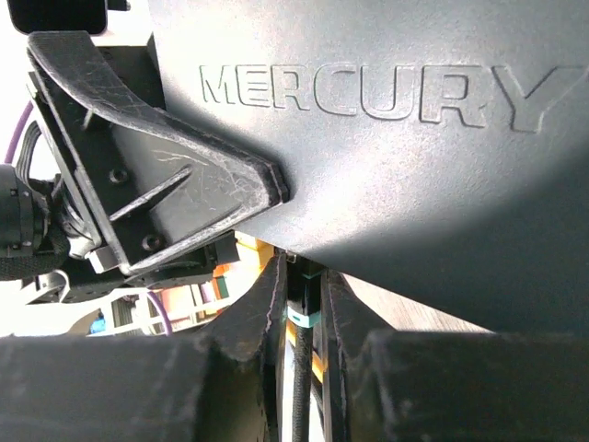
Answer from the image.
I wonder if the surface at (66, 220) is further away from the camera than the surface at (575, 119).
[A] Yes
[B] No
A
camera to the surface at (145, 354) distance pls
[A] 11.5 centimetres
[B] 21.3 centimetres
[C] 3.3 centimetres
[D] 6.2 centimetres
C
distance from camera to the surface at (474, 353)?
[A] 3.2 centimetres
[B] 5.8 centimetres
A
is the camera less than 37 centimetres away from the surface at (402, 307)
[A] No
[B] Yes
B
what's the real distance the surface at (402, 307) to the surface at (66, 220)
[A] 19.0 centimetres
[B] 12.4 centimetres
A
